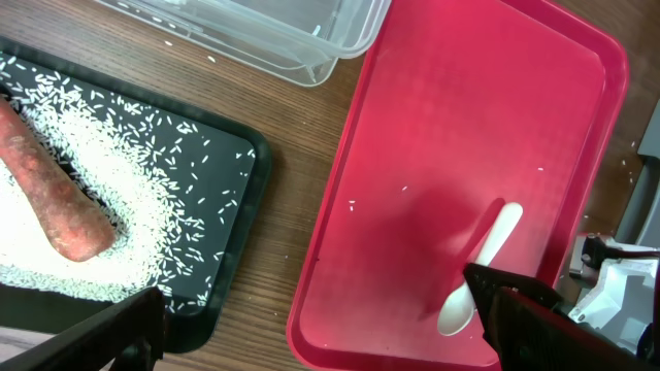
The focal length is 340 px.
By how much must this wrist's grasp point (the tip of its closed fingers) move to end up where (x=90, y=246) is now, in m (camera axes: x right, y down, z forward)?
(-0.169, 0.009, 0.139)

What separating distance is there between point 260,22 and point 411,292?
0.291m

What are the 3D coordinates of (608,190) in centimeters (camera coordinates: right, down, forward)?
(34.2, 0.4, 40.7)

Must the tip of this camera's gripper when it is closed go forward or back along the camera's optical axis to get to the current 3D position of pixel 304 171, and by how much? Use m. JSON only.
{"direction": "forward", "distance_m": 0.211}

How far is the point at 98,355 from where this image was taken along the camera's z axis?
6.9 centimetres

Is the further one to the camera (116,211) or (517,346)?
(116,211)

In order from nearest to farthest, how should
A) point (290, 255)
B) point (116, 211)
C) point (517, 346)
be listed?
point (517, 346), point (116, 211), point (290, 255)

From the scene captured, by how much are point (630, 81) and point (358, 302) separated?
0.408 metres

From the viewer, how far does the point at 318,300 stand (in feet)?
1.069

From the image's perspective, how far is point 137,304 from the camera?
8.2 cm

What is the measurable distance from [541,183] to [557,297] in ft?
0.541

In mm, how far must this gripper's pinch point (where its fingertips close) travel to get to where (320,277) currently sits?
234

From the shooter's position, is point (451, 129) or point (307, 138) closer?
point (307, 138)

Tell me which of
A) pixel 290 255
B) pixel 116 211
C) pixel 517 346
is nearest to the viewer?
pixel 517 346

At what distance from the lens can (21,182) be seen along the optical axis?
22.8 cm

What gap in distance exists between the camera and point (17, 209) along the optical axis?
0.816ft

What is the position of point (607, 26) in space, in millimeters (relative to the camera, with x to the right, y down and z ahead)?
(309, -179, 369)

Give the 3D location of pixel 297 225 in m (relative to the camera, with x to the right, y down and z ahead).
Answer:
(-0.031, 0.036, 0.312)

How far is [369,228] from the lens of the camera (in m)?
0.328

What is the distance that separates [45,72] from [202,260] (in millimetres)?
183

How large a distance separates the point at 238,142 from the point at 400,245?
186 millimetres

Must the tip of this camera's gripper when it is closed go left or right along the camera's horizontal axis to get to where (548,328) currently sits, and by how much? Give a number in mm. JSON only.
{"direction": "right", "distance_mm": 48}

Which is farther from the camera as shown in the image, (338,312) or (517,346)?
(338,312)

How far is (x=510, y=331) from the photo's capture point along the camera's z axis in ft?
0.280

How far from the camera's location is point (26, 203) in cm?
25.0

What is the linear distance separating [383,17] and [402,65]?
0.408ft

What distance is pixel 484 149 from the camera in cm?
34.8
